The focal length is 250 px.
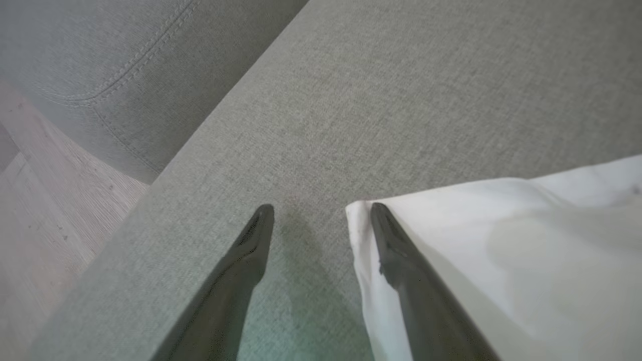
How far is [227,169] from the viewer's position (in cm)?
12.6

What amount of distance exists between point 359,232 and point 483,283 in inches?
1.77

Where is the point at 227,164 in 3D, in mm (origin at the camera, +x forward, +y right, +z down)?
(127, -48, -14)

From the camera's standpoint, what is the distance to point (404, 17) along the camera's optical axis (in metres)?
0.12

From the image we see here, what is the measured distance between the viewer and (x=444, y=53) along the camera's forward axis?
0.11 meters

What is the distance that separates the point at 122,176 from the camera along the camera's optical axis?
1.791ft

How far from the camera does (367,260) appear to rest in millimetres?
94

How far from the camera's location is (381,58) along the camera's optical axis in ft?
0.39

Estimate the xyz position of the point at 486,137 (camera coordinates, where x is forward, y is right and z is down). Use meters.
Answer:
(0.098, 0.067, -0.022)

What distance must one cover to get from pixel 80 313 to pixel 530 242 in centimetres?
21.2

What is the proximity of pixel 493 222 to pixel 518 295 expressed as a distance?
2.4 centimetres

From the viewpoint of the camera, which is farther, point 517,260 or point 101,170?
point 101,170

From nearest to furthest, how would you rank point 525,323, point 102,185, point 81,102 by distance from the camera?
point 525,323 < point 81,102 < point 102,185

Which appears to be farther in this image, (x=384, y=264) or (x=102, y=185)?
(x=102, y=185)

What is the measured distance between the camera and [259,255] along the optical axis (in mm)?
80

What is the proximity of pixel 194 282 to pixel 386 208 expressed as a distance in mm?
91

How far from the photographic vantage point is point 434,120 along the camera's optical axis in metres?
0.10

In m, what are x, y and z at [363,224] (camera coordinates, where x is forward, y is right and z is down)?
(0.098, 0.017, 0.013)

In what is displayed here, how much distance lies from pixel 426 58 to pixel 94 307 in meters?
0.21

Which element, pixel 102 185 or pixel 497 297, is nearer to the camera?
pixel 497 297

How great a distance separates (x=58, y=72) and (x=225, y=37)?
14.6 centimetres

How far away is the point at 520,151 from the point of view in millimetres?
94

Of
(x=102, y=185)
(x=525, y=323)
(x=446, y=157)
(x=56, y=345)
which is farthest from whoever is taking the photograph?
(x=102, y=185)
